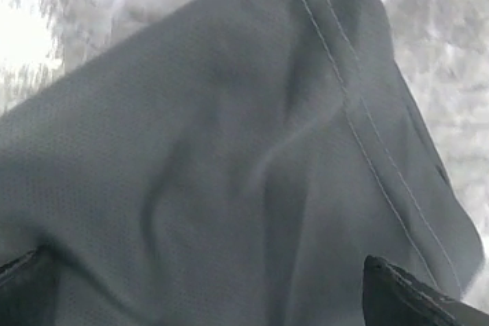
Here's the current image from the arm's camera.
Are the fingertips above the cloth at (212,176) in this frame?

No.

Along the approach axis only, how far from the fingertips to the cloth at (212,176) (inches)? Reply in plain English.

The gripper's remaining advance to be level with the cloth at (212,176) is 0.8 inches.

